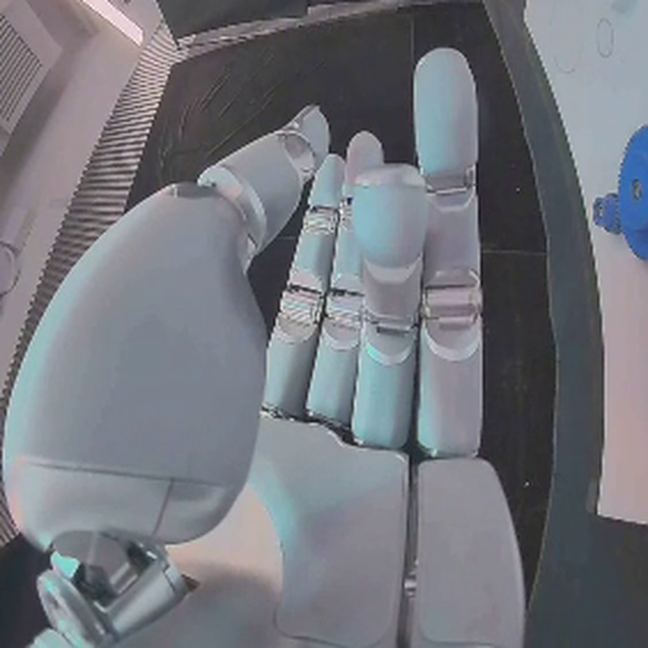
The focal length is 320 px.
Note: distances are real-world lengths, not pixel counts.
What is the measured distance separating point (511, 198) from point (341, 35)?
29.72 inches

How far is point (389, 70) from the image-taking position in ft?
2.862

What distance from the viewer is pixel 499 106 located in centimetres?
78.4

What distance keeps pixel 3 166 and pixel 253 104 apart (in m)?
1.531

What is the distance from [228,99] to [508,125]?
95.9 centimetres

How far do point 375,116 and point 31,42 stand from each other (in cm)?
198.7

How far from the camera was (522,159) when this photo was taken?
0.754m

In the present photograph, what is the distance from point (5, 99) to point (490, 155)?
2.255 meters

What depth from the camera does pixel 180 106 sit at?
1040 millimetres

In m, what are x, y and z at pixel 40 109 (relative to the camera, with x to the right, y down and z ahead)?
(-1.636, -0.953, 1.099)

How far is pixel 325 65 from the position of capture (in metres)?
0.931

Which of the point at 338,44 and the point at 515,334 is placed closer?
the point at 515,334

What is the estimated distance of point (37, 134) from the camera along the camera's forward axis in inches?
43.04

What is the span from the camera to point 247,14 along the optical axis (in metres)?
1.014

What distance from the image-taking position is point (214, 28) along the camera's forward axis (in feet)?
3.522

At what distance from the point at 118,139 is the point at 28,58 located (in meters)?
0.910

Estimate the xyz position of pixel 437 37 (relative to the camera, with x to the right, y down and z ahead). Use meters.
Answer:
(0.441, -0.742, 0.864)

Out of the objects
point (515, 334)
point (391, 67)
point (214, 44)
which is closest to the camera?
point (515, 334)

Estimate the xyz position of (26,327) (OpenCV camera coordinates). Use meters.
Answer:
(-1.149, 0.081, 0.863)

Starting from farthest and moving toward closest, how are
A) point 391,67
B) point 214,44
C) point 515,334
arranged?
point 214,44 > point 391,67 > point 515,334

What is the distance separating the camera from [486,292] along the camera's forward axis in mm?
729

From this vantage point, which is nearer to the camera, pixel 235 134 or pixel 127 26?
pixel 235 134

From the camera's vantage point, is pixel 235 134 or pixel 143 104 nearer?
pixel 235 134
